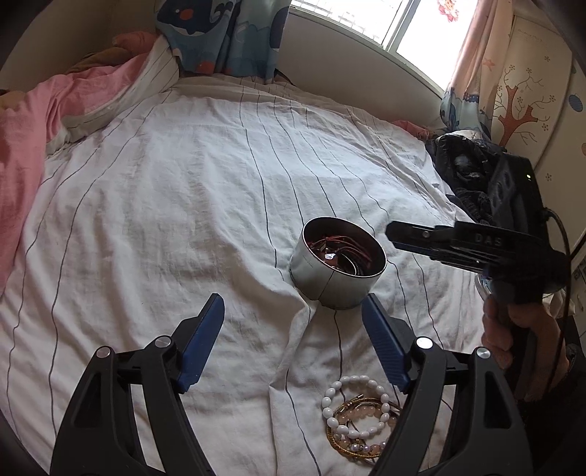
Question: In this picture, how far from the camera is the surface at (264, 53)?
Answer: From the lens, the surface at (264, 53) is about 25.9 inches away.

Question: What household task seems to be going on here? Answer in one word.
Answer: Tidying

Question: Which one is more distant from the lens: the jewelry-filled metal tin located at (337, 271) or the bed located at (183, 201)?
Answer: Of the two, the jewelry-filled metal tin located at (337, 271) and the bed located at (183, 201), the farther is the bed.

Question: Depth estimate for the surface at (379, 58), please.
Answer: The distance between the lens and the surface at (379, 58) is 31.9 inches.

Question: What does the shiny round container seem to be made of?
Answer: It seems to be made of metal.

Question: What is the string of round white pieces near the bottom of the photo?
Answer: It looks like a beaded bracelet.

Question: The jewelry-filled metal tin located at (337, 271) is how far from the bed located at (183, 201)?
Answer: Straight-line distance, the bed located at (183, 201) to the jewelry-filled metal tin located at (337, 271): 6.9 inches.

